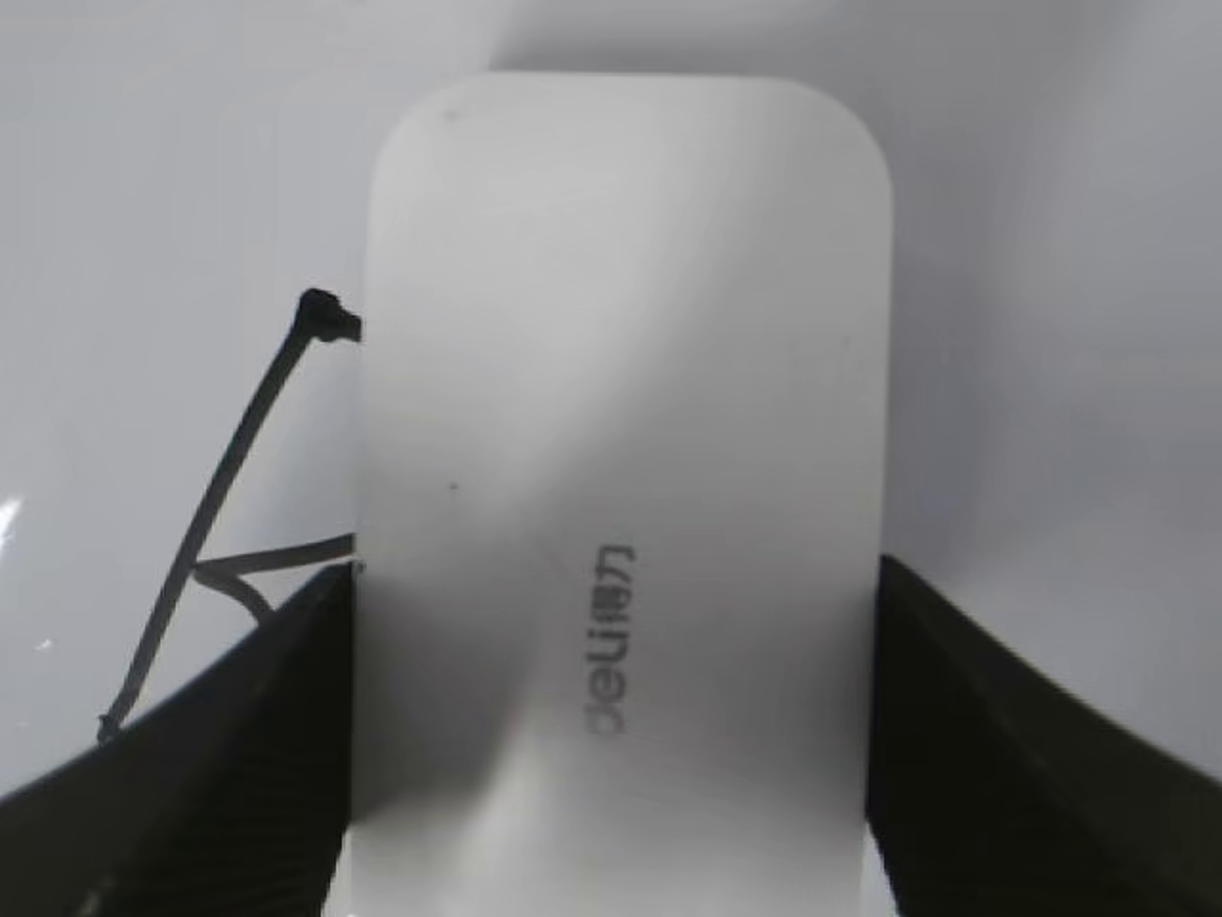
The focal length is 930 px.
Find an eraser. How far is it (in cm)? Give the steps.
Location: (621, 480)
Edges: (366, 492), (881, 503)
Apparent span = sqrt((881 - 366)**2 + (503 - 492)**2) = 515 px
Physical span ~ 5.9 cm
Depth = focal length * physical span / apparent span = 930 * 5.9 / 515 = 10.7 cm
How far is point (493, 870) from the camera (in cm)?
10.8
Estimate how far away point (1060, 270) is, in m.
0.133
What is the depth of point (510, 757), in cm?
10.8
